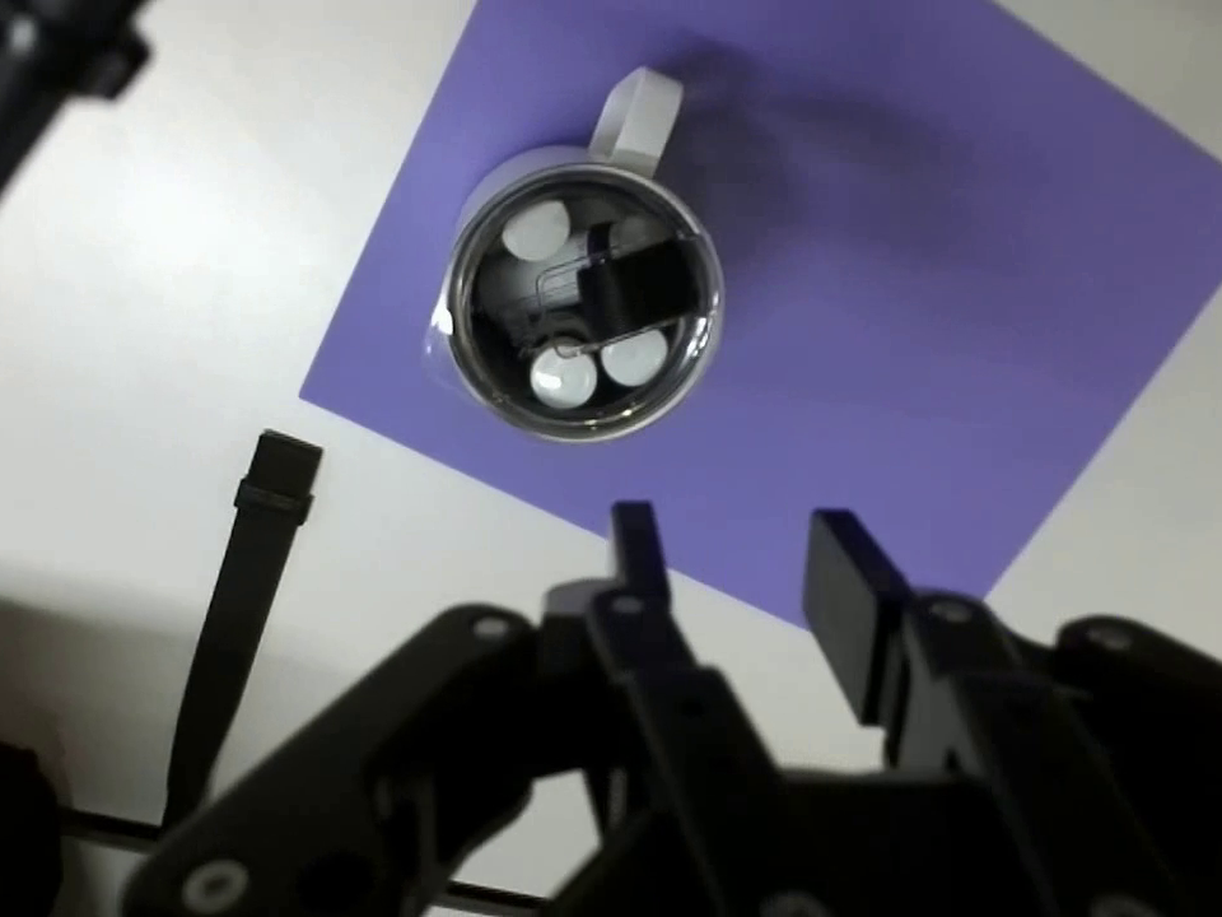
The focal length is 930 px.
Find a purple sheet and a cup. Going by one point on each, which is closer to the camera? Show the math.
Purple sheet: pixel (979, 231), depth ≈ 38.2 cm
Cup: pixel (567, 192), depth ≈ 27.2 cm
Depths: 27.2 < 38.2
Answer: cup
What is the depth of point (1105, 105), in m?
0.367
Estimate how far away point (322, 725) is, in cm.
10.1
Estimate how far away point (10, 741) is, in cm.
43.7
